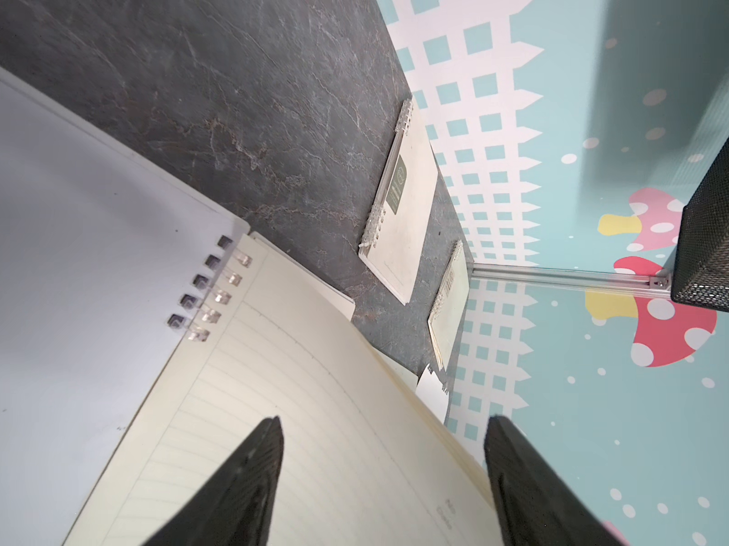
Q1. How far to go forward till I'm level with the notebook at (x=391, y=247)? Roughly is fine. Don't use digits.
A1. Twenty-seven centimetres.

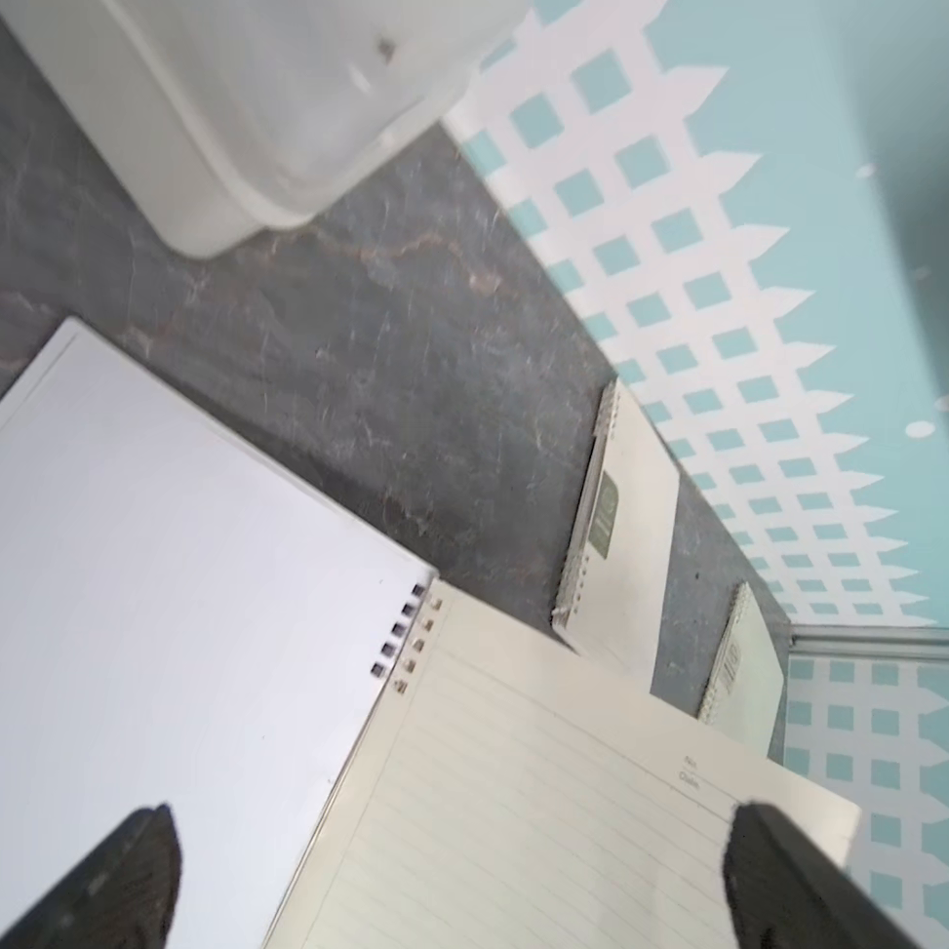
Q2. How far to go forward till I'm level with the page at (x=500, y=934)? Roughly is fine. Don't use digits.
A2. Ten centimetres.

